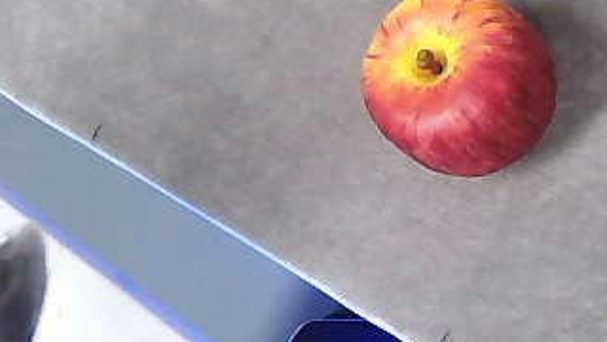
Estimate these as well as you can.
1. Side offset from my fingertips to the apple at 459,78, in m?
0.041 m to the right, approximately.
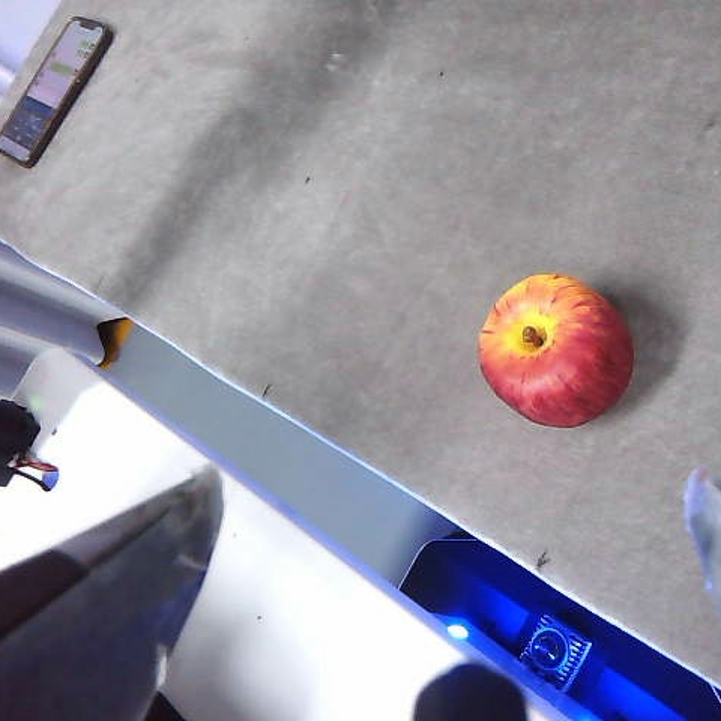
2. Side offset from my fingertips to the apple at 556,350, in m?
0.043 m to the right, approximately.
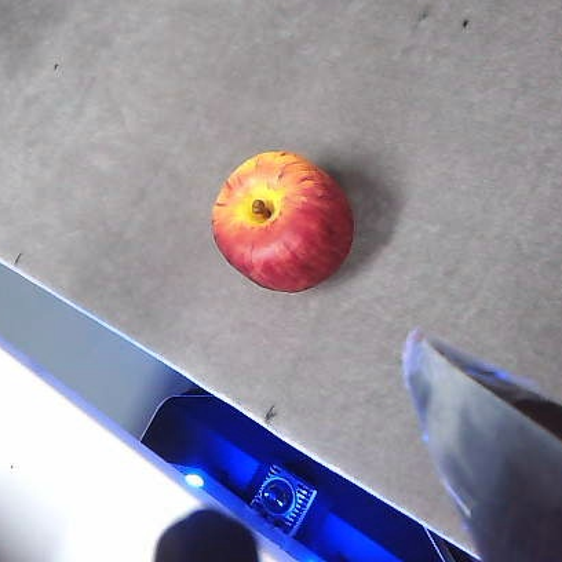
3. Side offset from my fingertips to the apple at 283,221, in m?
0.042 m to the right, approximately.
